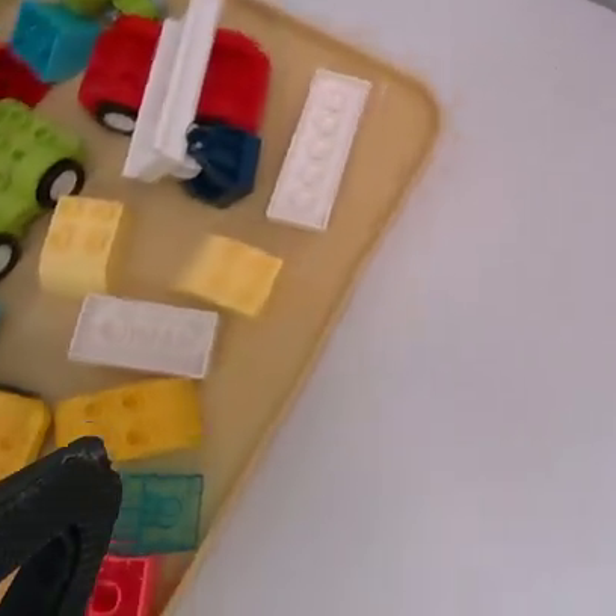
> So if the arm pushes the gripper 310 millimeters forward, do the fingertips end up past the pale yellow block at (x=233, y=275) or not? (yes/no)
Yes.
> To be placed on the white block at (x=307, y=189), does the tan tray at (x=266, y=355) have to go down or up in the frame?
Up.
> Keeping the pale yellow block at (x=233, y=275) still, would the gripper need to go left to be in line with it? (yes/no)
Yes.
